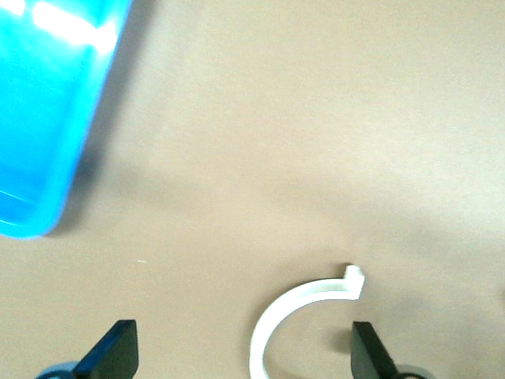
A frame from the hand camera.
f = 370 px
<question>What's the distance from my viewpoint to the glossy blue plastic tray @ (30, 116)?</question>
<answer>13.1 in.</answer>
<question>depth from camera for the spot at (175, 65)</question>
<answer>12.8 in.</answer>
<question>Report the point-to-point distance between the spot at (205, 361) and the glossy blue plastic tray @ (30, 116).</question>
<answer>11.5 in.</answer>
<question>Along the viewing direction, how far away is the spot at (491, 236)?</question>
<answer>13.9 in.</answer>
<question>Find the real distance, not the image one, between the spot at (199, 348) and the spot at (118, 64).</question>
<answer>11.4 in.</answer>
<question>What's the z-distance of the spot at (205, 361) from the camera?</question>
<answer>15.0 in.</answer>
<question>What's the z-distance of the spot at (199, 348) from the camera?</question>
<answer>14.9 in.</answer>
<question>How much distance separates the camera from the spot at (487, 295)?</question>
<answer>14.4 in.</answer>
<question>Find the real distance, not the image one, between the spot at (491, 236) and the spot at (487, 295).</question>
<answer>2.6 in.</answer>
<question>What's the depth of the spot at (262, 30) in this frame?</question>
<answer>12.6 in.</answer>
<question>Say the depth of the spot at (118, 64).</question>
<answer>12.8 in.</answer>
